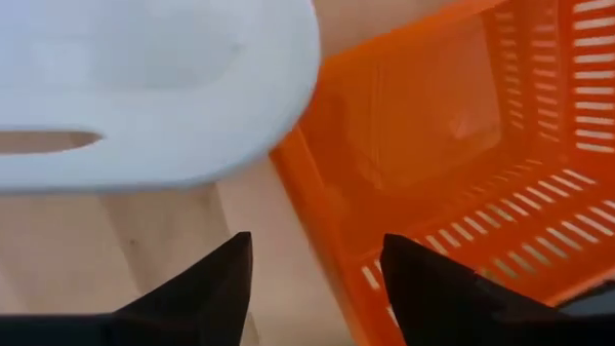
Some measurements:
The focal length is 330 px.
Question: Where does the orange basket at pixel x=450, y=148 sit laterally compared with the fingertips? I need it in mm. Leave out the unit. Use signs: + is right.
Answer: 62

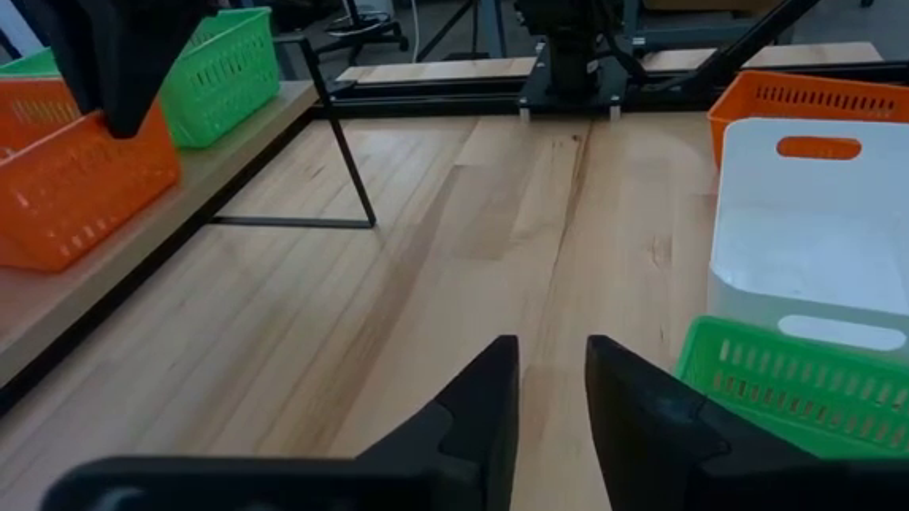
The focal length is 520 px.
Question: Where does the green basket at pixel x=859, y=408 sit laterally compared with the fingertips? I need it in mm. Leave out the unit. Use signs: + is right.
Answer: 176

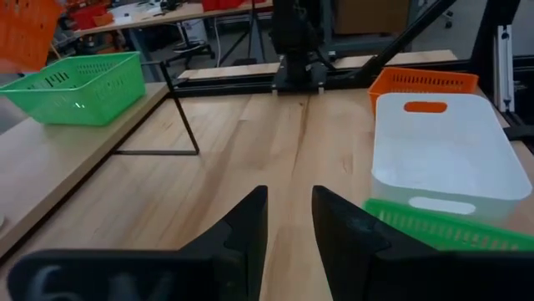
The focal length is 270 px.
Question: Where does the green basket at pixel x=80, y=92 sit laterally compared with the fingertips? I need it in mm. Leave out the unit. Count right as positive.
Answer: -224

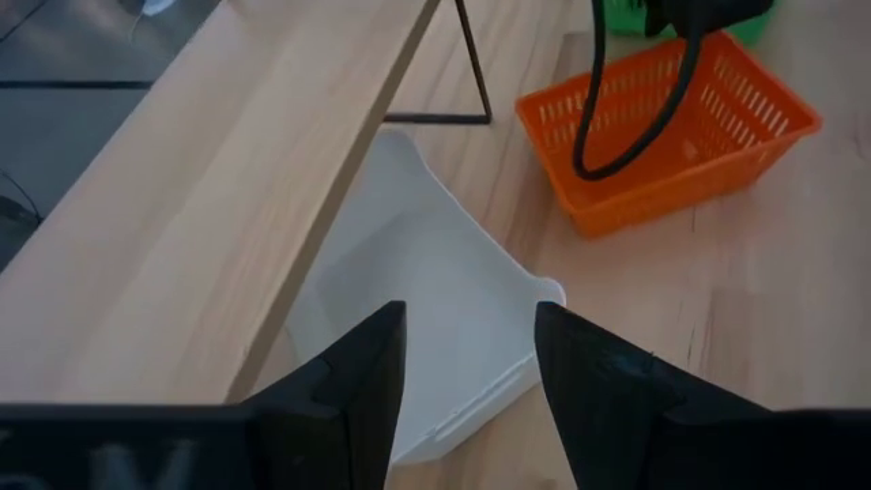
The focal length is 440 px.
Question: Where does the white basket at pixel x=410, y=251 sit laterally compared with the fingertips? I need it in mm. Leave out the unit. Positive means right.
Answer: -34

